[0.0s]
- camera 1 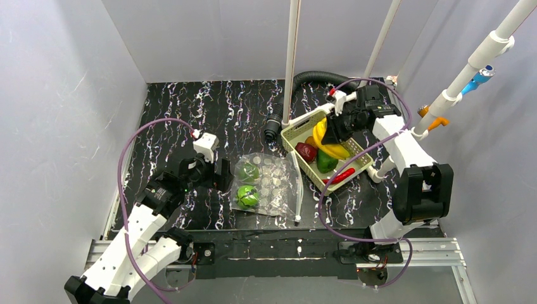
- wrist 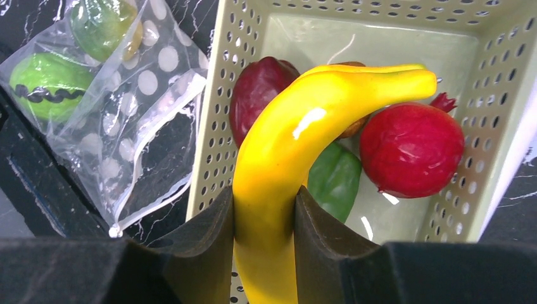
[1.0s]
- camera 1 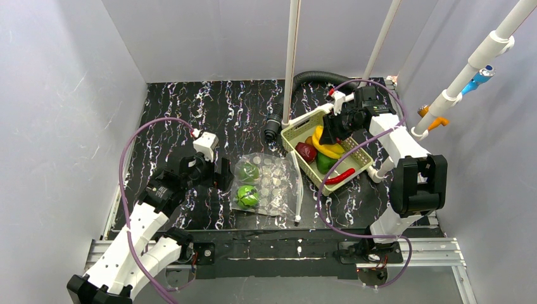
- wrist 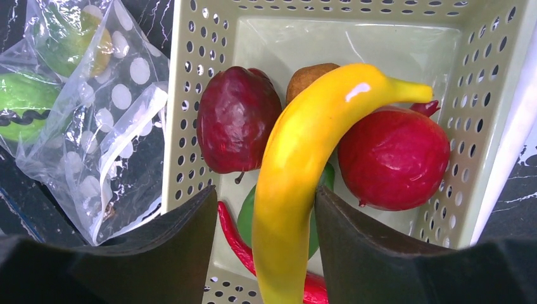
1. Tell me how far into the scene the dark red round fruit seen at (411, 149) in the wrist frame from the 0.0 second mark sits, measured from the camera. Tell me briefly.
0.189 m.
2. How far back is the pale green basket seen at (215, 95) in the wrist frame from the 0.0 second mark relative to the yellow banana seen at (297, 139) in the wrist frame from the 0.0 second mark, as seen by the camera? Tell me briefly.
Depth difference is 0.114 m.
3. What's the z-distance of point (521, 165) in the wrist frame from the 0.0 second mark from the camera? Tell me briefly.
0.230 m from the camera.
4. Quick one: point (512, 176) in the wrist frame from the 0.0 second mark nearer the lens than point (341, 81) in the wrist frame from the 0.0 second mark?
No.
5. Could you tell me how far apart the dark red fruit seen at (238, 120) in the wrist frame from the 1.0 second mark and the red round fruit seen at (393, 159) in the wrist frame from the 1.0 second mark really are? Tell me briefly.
That's roughly 0.108 m.
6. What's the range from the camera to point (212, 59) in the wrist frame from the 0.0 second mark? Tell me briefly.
0.216 m.
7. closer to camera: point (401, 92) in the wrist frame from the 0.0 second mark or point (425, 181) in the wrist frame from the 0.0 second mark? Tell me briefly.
Point (401, 92) in the wrist frame from the 0.0 second mark sits closer.
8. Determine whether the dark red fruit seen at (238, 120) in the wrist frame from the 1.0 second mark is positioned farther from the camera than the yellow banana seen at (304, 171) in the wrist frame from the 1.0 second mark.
Yes.
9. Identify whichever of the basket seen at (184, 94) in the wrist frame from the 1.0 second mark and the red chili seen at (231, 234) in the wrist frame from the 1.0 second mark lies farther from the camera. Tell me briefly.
The red chili sits farther back.
